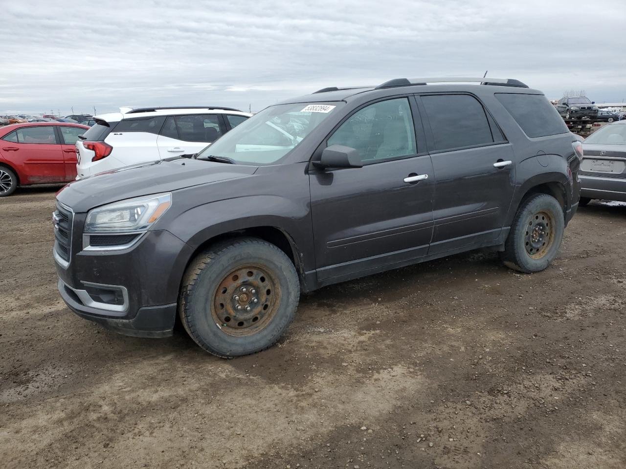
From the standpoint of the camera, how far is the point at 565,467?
251cm

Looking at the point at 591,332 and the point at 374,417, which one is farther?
the point at 591,332

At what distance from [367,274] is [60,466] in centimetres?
248

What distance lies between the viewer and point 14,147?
426 inches

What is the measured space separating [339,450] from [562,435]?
118cm

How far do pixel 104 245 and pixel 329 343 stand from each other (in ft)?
5.54

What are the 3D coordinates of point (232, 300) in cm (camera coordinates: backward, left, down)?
(-352, 54, 44)

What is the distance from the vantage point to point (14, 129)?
11.0 meters

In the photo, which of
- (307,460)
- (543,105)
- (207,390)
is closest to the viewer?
(307,460)

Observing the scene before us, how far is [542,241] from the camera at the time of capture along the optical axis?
5.31 metres

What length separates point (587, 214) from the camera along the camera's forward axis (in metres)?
8.46

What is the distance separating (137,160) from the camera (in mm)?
7910

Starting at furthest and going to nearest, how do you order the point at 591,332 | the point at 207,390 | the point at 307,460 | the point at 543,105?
the point at 543,105
the point at 591,332
the point at 207,390
the point at 307,460

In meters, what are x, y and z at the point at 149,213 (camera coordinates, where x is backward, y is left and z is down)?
(-3.25, 1.01, -0.13)

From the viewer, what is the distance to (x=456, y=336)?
3938 millimetres

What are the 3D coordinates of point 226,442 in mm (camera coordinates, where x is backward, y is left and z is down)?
(-2697, 444, 1070)

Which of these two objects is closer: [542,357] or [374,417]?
[374,417]

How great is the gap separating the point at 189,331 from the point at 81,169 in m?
5.62

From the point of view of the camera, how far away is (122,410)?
2.99 meters

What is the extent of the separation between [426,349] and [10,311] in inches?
136

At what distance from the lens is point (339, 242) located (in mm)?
3900

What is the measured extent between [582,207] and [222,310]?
7.68 metres
